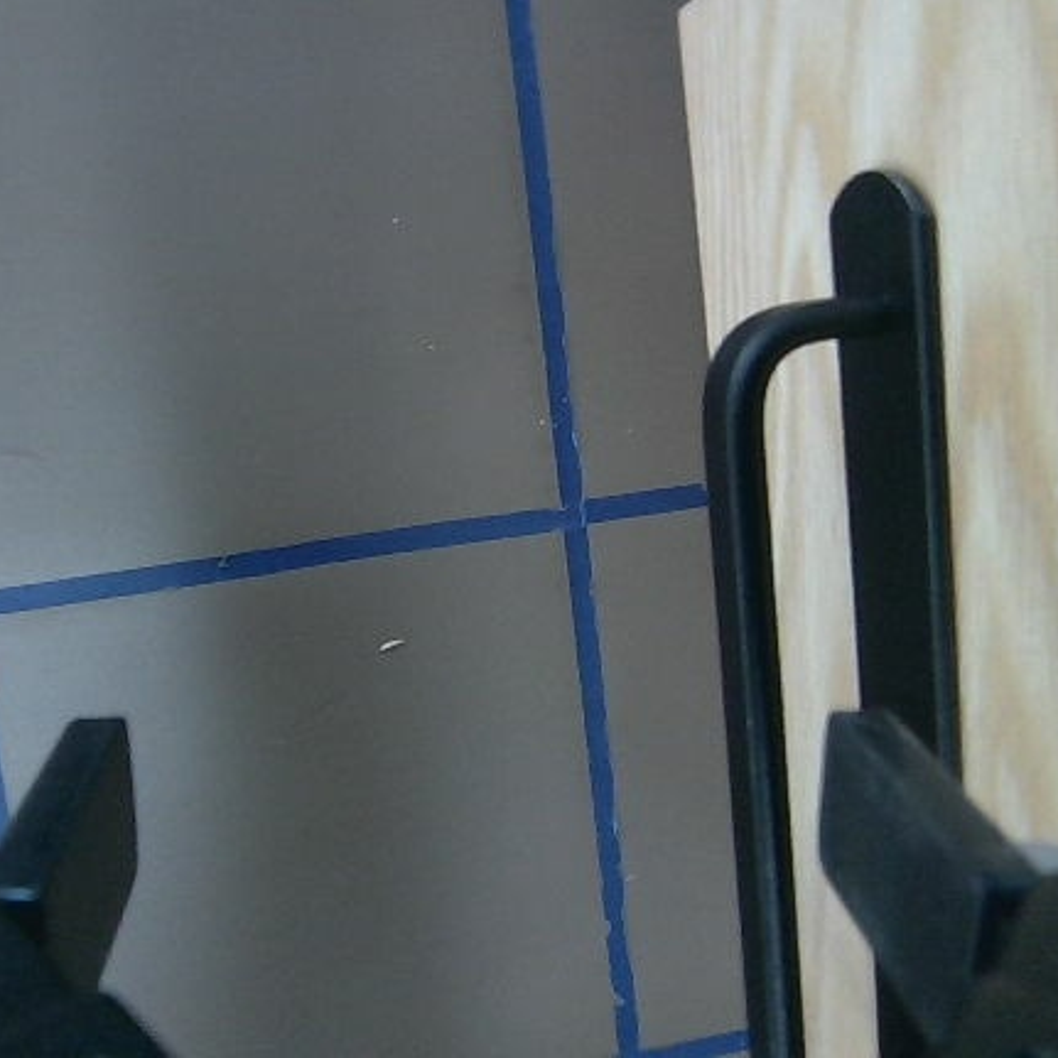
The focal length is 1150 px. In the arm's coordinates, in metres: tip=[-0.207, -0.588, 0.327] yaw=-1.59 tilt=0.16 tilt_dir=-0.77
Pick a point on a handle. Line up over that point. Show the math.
Handle: at (767, 619)
Going straight down, the gripper lands at: (359, 496)
Offset right in the picture ≈ 0.055 m
Offset up in the picture ≈ 0.009 m, ignoring height (the point only appears below the landing spot because of the viewpoint)
Picture right, in the arm's axes = (cos(yaw), sin(yaw)) = (cos(-1.59), sin(-1.59)) = (-0.019, -1.000)
Picture up, in the arm's axes = (-sin(yaw), cos(yaw)) = (1.000, -0.019)
Move = offset right * picture right + offset up * picture up = 0.055 * (-0.019, -1.000) + 0.009 * (1.000, -0.019) = (0.008, -0.055) m
Target = tip + move = (-0.207, -0.588) + (0.008, -0.055) = (-0.199, -0.643) m
Distance to move = sqrt(0.008^2 + (-0.055)^2) = 0.056 m
Already lined up (within 0.02 m)? 0.056 >= 0.02, so no
